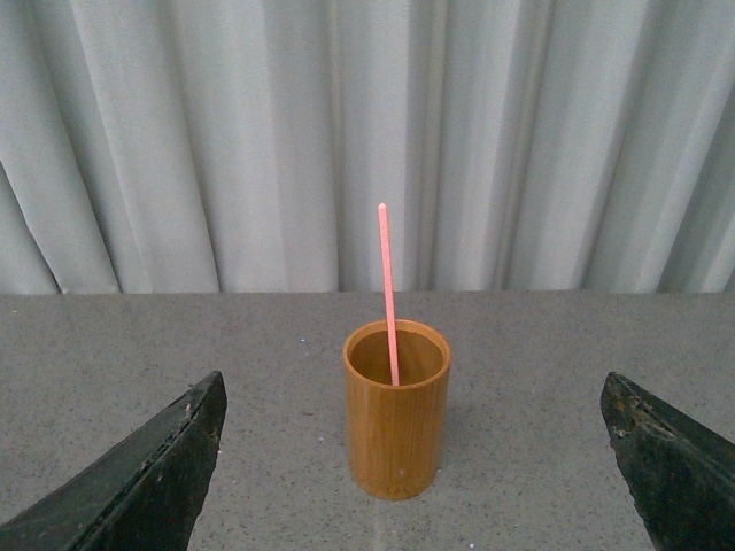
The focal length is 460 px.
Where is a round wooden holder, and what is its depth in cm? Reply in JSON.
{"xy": [397, 431], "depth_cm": 34.1}
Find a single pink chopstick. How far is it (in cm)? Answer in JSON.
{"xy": [387, 293], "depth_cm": 37.7}
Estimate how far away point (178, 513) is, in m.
0.080
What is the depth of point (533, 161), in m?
0.627
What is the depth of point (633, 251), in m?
0.668
